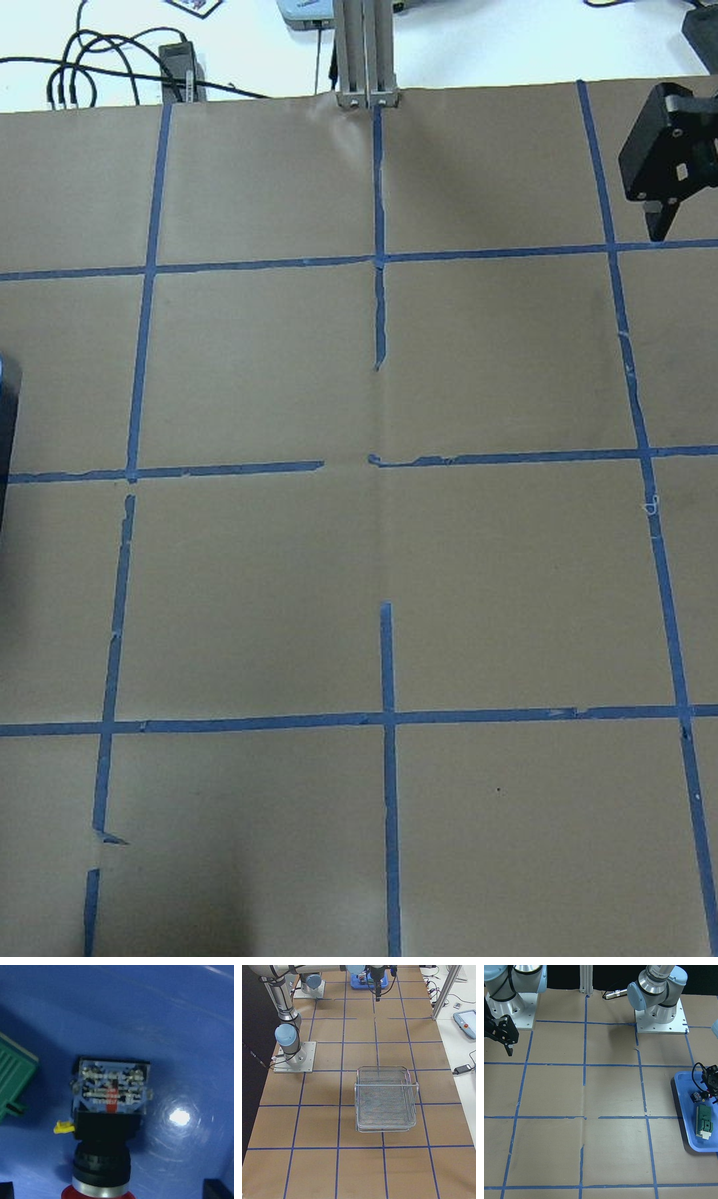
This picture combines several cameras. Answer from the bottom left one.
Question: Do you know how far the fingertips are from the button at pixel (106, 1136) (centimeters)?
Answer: ~3.3 cm

